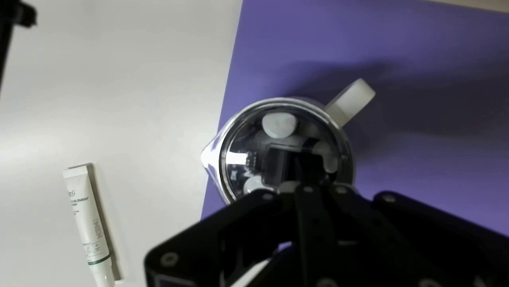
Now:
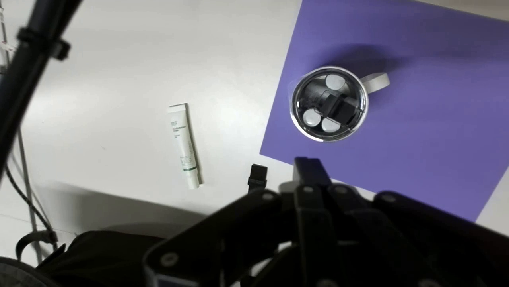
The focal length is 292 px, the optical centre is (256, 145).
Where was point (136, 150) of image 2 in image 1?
[28, 231]
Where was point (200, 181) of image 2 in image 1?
[117, 277]
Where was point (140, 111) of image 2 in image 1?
[30, 177]
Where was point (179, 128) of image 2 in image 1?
[79, 201]
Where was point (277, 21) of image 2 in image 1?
[208, 41]
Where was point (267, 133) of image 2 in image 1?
[206, 204]
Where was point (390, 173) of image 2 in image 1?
hidden
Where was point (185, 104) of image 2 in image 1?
[88, 165]
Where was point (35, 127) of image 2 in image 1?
out of view
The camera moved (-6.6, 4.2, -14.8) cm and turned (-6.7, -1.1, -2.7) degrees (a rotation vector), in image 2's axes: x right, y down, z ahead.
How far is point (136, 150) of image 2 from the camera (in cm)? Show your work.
In image 1: (28, 231)
Lens distortion: small
Without the rotation = (28, 231) rotated by (6.7, 1.1, 2.7) degrees = (39, 184)
Parallax in x = 39 - 136 = -97 px
Pixels from centre = 39 - 256 = -217 px
Depth = (focal length · move right - pixels from centre · move ahead) / parallax = (292 · (-6.6) - (-217) · (-14.8)) / (-97) = (-1927.2 - 3211.6) / (-97) = -5138.8 / (-97) = 53.0 cm
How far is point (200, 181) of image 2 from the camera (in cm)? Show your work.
In image 1: (117, 277)
Lens distortion: small
Without the rotation = (117, 277) rotated by (6.7, 1.1, 2.7) degrees = (125, 231)
Parallax in x = 125 - 200 = -75 px
Pixels from centre = 125 - 256 = -131 px
Depth = (focal length · move right - pixels from centre · move ahead) / parallax = (292 · (-6.6) - (-131) · (-14.8)) / (-75) = (-1927.2 - 1938.8) / (-75) = -3866 / (-75) = 51.5 cm
